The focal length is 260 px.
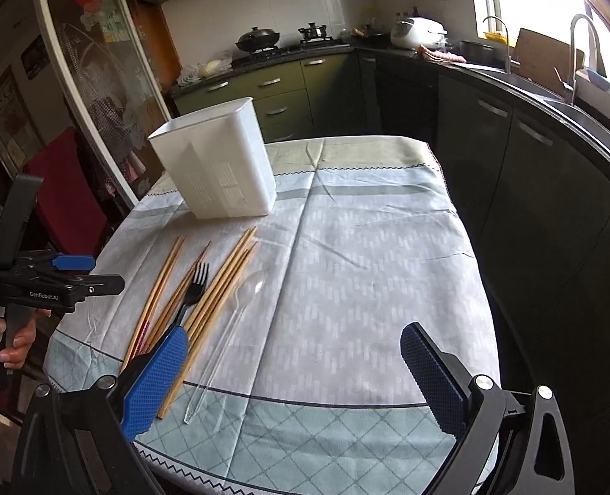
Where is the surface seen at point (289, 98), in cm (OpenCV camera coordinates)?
(-9.1, -101.3, 156.6)

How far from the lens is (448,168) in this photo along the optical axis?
3.224 feet

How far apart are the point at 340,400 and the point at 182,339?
0.149 metres

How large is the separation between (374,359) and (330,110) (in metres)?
1.830

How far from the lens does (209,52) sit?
1.566m

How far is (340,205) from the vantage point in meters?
0.349

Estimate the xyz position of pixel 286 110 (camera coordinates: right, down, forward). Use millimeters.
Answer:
(-118, -952, 1626)

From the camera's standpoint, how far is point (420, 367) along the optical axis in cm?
8.9

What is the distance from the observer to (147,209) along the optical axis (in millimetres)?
461

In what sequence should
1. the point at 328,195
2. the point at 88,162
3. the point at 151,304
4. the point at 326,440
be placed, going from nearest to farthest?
the point at 326,440 < the point at 151,304 < the point at 328,195 < the point at 88,162

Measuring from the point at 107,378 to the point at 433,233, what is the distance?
1.053ft

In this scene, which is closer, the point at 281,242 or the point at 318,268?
the point at 318,268

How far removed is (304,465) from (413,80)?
4.356 ft

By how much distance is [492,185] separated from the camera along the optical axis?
719 mm

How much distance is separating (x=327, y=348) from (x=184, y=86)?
1919 mm

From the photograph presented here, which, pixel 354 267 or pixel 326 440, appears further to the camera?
pixel 354 267

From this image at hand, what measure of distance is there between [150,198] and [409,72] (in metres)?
1.173

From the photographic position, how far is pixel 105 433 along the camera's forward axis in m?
0.038

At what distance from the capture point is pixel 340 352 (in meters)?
0.218

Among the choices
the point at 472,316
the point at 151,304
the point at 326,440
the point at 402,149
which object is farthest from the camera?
the point at 402,149

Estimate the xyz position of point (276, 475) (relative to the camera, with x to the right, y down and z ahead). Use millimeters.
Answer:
(-20, 182, 148)

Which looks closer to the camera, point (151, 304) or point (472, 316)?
point (472, 316)

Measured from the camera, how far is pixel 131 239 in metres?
0.404
